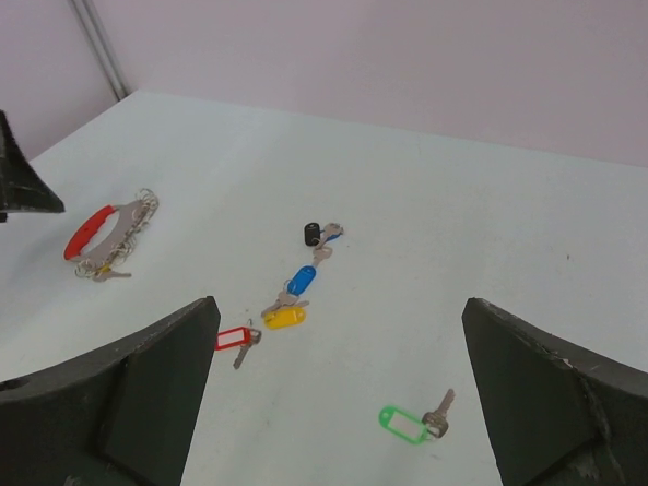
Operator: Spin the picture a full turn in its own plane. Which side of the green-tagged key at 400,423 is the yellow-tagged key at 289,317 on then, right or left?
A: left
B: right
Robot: A
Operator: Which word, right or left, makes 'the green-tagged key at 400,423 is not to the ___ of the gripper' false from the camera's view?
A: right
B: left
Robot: A
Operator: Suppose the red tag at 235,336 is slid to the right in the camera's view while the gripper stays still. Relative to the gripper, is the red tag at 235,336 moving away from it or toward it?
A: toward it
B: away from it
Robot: A
